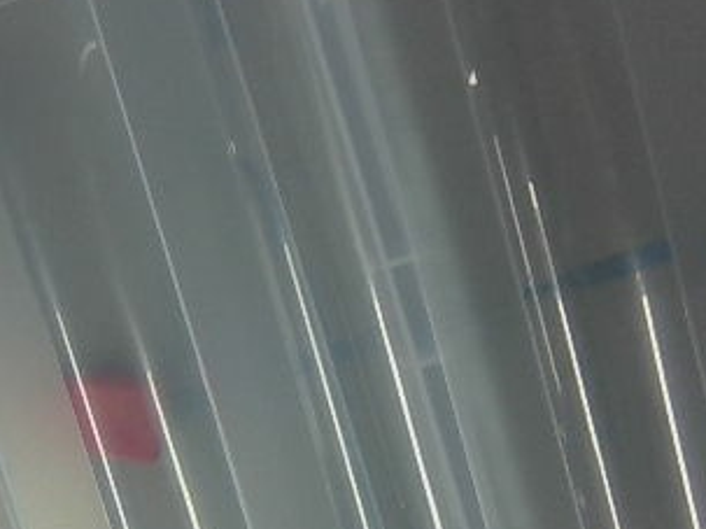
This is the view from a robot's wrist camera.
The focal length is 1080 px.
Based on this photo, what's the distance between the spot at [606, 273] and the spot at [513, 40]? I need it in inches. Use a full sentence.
As the crow flies, the spot at [606, 273] to the spot at [513, 40] is 4.0 in.
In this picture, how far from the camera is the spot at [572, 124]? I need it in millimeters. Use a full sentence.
The distance between the lens and the spot at [572, 124] is 449 mm.
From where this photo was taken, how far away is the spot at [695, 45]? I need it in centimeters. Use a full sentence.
Seen from the camera, the spot at [695, 45] lies at a depth of 44.6 cm.
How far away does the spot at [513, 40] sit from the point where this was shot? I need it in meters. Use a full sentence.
The z-distance from the camera to the spot at [513, 40] is 0.447 m.
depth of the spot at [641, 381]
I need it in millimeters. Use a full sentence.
From the viewpoint of this photo, the spot at [641, 381] is 455 mm away.
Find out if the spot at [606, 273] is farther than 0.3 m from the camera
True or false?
true
